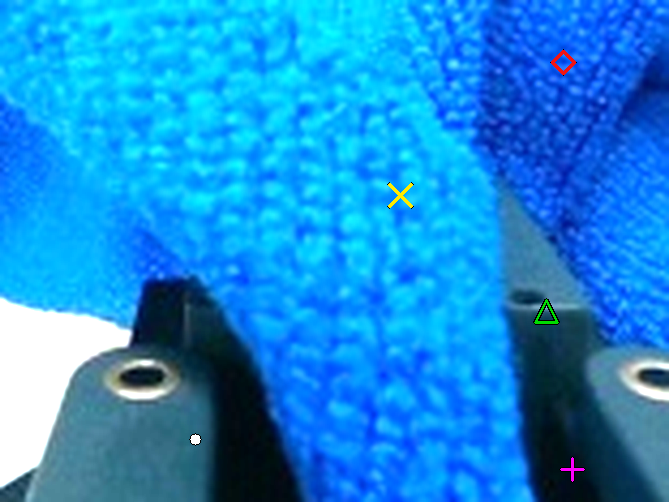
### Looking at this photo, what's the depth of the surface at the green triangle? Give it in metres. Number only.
0.08

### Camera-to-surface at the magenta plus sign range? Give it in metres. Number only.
0.07

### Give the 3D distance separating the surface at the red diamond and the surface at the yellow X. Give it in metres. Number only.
0.04

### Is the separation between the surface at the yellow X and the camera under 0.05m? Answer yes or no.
no

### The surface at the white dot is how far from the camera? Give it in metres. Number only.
0.07

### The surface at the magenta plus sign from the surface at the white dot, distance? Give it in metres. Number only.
0.03

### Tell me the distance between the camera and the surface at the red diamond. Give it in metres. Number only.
0.10

